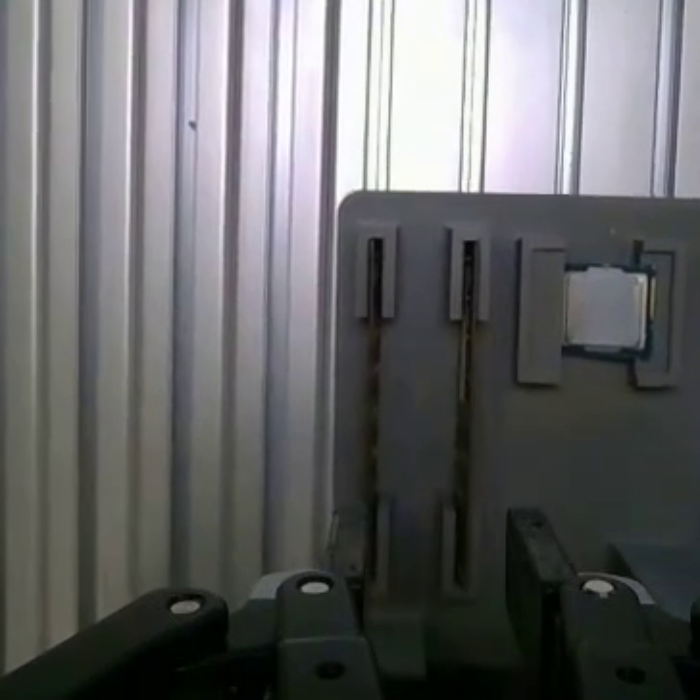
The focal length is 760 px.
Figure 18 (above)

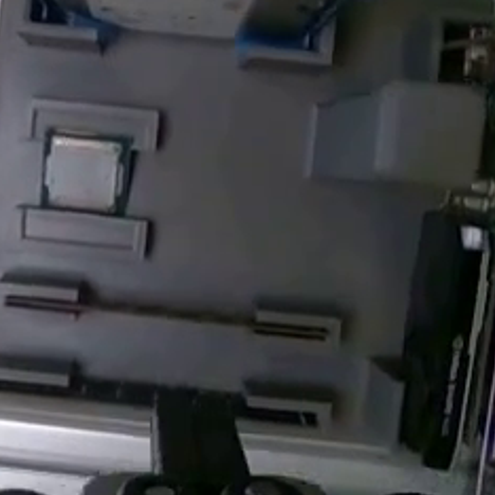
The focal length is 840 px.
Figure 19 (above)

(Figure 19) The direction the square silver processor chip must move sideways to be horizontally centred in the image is right.
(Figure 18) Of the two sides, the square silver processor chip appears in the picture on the right.
